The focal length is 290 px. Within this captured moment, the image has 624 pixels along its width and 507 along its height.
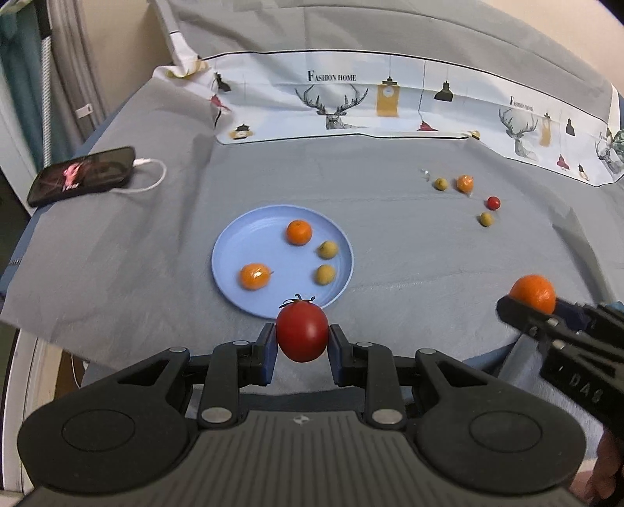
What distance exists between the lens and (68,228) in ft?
0.794

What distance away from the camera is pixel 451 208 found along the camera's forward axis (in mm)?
519

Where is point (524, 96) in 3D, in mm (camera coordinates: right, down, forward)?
(691, -516, 600)

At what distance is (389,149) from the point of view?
0.617 meters

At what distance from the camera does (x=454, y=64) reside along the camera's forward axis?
22.60 inches

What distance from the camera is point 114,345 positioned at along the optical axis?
0.231 meters

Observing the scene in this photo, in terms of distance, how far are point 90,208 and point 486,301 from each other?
0.570 meters

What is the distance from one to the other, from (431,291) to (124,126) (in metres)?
0.541

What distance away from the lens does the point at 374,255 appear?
1.462 feet

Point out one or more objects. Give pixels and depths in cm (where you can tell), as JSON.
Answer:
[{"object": "white cable", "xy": [165, 171]}, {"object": "small tomato", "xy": [493, 203], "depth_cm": 51.8}, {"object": "blue plate", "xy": [249, 242], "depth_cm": 43.4}, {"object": "grey sheet", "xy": [390, 242], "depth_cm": 46.3}, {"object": "deer-print pillowcase", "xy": [351, 101], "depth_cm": 67.8}, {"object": "red tomato", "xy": [302, 332], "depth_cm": 13.4}]

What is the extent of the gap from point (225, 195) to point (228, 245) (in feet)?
0.423

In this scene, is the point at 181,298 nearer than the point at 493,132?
Yes

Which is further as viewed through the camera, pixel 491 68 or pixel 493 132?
pixel 493 132

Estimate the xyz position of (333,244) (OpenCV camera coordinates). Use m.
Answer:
(0.042, -0.023, 0.420)

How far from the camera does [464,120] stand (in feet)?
2.281

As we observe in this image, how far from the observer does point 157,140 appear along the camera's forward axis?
15.07 inches

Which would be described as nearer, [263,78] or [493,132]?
[263,78]

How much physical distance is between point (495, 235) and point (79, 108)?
109.2 cm
